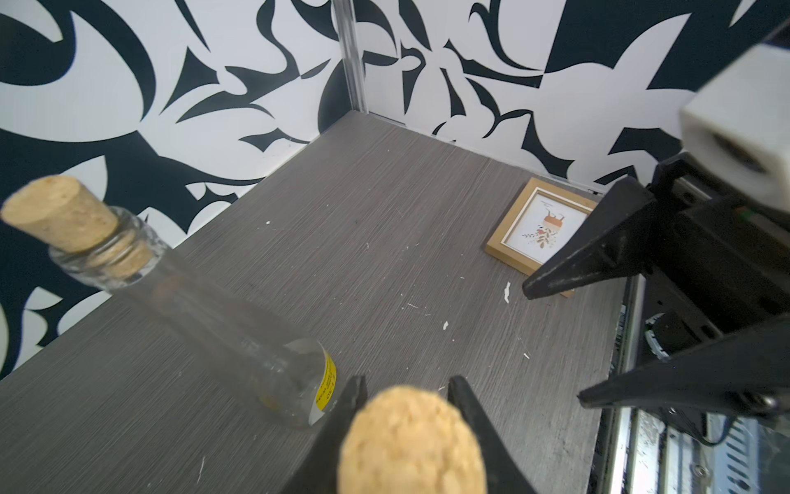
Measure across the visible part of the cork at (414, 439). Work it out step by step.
Actual size ~ 3.1 cm
Edges: (344, 439), (476, 439)
Apparent size = 476 - 344 = 132 px
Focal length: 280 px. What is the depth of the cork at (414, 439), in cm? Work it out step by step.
Distance = focal length * actual size / apparent size = 280 * 3.1 / 132 = 6.6 cm
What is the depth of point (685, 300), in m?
0.143
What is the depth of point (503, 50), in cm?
53.5
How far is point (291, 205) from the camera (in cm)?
57.1
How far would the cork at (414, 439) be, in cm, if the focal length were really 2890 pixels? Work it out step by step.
Distance = focal length * actual size / apparent size = 2890 * 3.1 / 132 = 67.9 cm
